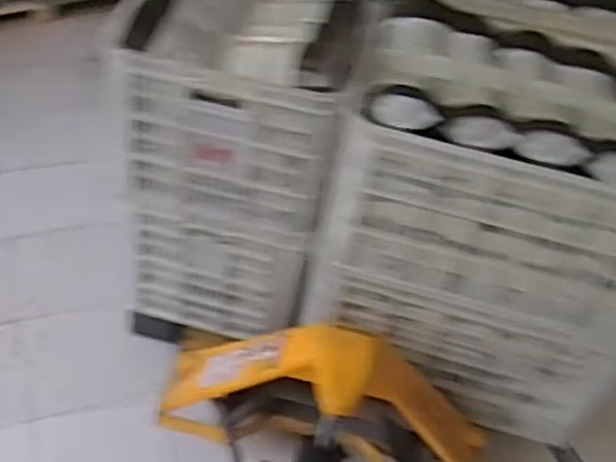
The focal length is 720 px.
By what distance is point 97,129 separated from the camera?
2046 mm

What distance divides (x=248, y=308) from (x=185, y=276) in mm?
159

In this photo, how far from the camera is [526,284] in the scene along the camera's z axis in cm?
125.8

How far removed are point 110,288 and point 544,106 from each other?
4.410ft

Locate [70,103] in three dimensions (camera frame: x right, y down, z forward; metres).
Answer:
(-0.686, -0.368, 2.012)

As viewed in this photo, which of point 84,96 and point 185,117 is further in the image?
point 84,96

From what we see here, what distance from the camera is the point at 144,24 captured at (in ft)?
3.87

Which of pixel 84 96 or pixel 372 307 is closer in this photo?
pixel 372 307

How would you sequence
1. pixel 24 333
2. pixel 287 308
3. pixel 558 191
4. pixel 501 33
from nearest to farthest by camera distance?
pixel 558 191 → pixel 501 33 → pixel 287 308 → pixel 24 333

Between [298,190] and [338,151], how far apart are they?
160mm

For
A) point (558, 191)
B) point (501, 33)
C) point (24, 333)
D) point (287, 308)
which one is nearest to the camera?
point (558, 191)

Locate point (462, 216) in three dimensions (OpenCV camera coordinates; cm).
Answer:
(24.3, -2.2, 118.3)

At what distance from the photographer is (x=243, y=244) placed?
145.8 centimetres

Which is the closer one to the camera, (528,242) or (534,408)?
(528,242)

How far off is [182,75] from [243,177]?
218 millimetres

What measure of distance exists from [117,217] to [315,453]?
1.09 meters

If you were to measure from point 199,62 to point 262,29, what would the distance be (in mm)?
154

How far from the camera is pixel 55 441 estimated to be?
5.018 feet

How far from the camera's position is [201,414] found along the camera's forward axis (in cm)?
146.1

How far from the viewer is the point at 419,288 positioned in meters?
1.34

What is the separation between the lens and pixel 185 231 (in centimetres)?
144.0

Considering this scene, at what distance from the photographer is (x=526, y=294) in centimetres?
127.2

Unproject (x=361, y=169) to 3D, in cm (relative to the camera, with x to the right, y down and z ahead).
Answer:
(8.2, -9.8, 116.2)
